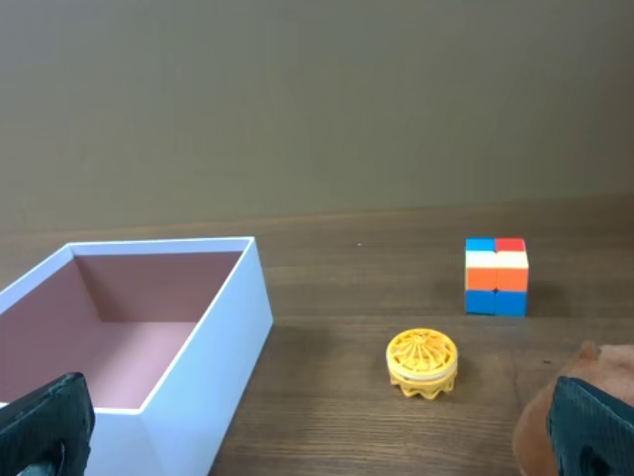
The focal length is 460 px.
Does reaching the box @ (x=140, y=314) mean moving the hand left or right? left
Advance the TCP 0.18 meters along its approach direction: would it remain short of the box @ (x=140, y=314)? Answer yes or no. yes
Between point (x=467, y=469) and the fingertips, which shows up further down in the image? point (x=467, y=469)
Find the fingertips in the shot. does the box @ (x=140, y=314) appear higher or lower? higher
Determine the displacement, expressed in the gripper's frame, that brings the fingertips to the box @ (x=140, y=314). left: 0.184 meters, down: 0.196 meters, forward: 0.306 meters
